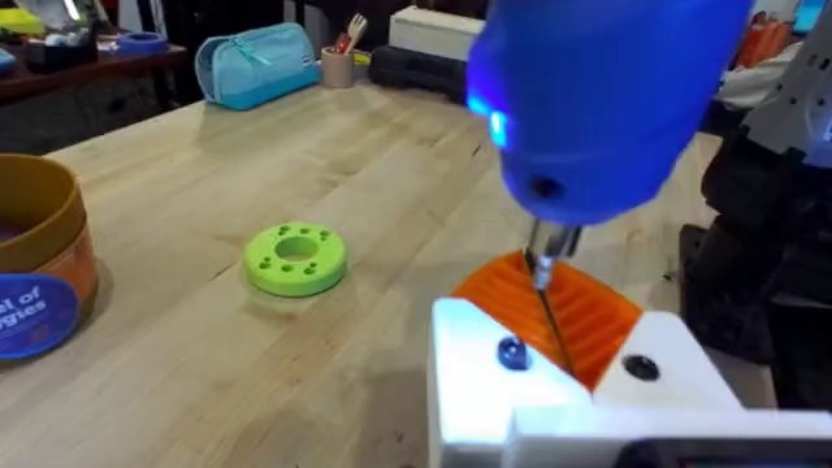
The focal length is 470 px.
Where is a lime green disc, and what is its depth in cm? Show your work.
Location: (295, 252)
Edge pixels: (245, 259), (346, 259)
Size in pixels = 346 - 245 = 101 px
Real size ≈ 8.7 cm
Distance from the camera = focal length * real size / size in pixels = 470 * 8.7 / 101 = 40.5 cm
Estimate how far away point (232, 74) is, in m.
0.698
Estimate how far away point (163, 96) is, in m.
2.300
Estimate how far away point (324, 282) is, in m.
0.407
